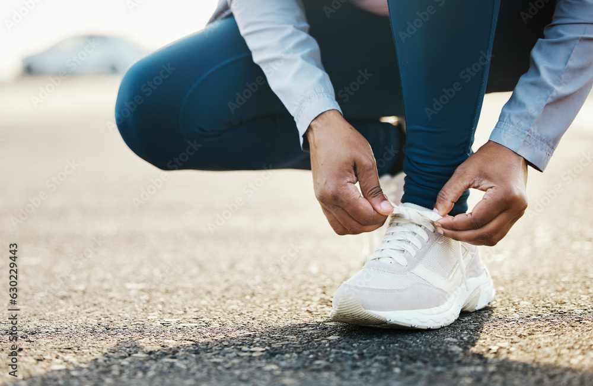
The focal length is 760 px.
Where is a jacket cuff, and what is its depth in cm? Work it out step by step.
Location: (522, 144)
Edges: (494, 127), (549, 160)
Span in the image = sqrt((549 - 494)^2 + (160 - 127)^2) = 64 px
Real span: about 8.8 cm
Distance = focal length * real span / span in the image = 760 * 8.8 / 64 = 104.5 cm
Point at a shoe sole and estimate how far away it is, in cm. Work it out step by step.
Location: (420, 316)
Edges: (333, 319), (493, 298)
Span in the image = sqrt((493 - 333)^2 + (319 - 298)^2) = 161 px
Real span: about 22.0 cm
Distance = focal length * real span / span in the image = 760 * 22.0 / 161 = 103.9 cm
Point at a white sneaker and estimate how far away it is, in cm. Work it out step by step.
Location: (414, 278)
Edges: (332, 301), (480, 259)
Span in the image = sqrt((480 - 332)^2 + (301 - 259)^2) = 154 px
Real span: about 21.5 cm
Distance = focal length * real span / span in the image = 760 * 21.5 / 154 = 106.1 cm
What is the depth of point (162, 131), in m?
1.294
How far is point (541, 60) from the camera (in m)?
1.069
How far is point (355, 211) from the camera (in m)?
1.047
